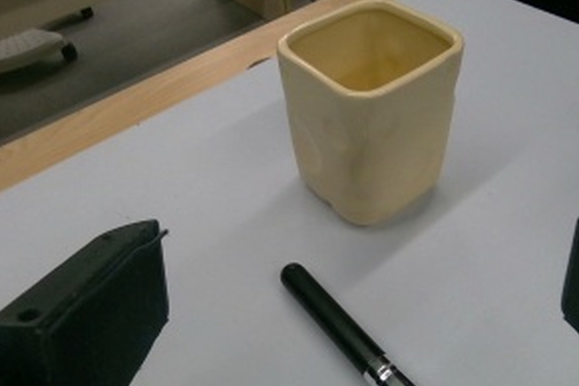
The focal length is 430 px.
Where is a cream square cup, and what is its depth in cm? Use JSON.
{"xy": [373, 112], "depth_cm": 20.5}
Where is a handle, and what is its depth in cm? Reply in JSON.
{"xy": [333, 321], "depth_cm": 23.0}
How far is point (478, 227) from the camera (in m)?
0.278
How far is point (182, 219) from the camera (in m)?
0.303
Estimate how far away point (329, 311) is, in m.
0.234
